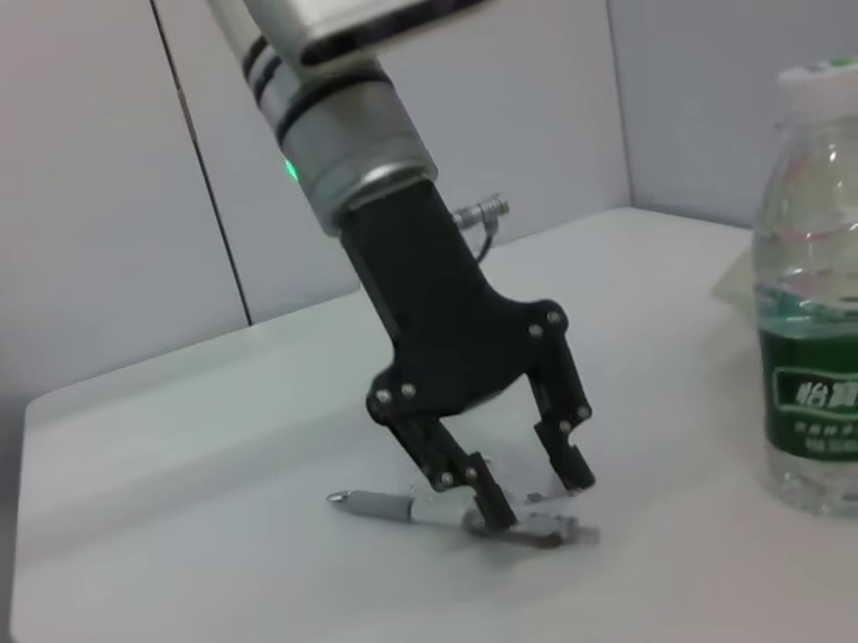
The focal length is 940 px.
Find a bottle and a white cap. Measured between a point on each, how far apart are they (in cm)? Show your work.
Bottle: pixel (807, 218), depth ≈ 35.9 cm
White cap: pixel (821, 92), depth ≈ 33.9 cm
Gap across the image ≈ 4.2 cm
Depth gap = 35.9 − 33.9 = 2.0 cm
Straight-line distance = √(gap across the image² + depth gap²) = √(4.2² + 2.0²) = 4.7 cm
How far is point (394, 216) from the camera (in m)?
0.369
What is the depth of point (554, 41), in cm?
88.5
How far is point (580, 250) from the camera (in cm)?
86.0
